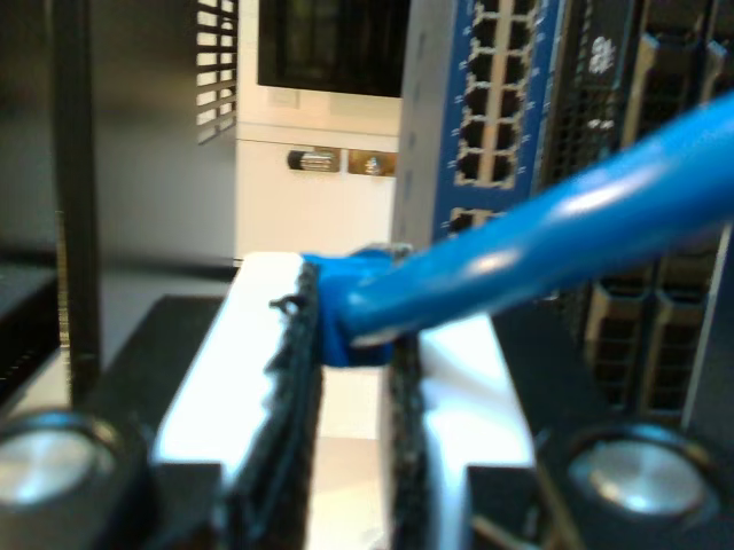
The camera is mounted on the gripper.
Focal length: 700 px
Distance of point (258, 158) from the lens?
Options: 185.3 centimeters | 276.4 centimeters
276.4 centimeters
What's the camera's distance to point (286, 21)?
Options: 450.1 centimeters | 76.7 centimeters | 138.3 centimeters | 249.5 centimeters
249.5 centimeters
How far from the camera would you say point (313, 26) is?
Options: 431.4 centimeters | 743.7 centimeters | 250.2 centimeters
250.2 centimeters
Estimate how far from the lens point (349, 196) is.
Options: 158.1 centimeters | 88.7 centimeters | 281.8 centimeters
281.8 centimeters
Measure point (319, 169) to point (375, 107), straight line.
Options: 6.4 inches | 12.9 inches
12.9 inches
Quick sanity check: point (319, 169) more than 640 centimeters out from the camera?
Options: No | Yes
No
